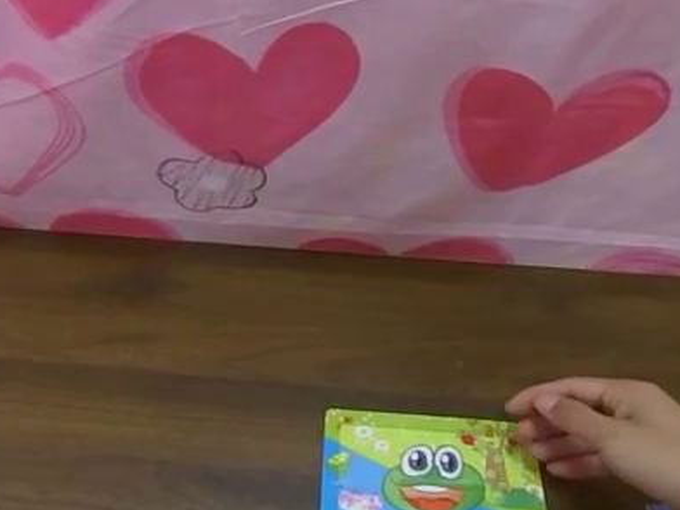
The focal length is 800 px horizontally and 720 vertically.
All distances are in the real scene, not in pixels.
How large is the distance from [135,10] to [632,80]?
0.334m

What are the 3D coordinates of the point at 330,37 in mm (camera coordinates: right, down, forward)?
(-7, -159, 519)

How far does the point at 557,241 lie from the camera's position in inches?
27.56

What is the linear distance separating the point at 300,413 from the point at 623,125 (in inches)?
12.95

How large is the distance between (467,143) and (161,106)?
226 mm

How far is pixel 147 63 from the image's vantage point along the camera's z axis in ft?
1.718

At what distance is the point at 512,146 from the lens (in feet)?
1.975

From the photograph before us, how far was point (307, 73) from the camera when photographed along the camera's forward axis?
1.780ft

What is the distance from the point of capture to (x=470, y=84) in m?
0.550

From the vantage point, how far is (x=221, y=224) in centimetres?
70.1

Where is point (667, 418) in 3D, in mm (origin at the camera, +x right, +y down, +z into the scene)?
(186, 102, 496)

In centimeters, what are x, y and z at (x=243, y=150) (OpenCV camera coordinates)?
(-7.4, -9.0, 60.9)

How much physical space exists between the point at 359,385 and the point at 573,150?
252mm

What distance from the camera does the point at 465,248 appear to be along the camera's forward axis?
2.348 feet

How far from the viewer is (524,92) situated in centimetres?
55.8

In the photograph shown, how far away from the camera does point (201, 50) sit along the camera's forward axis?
0.517 metres
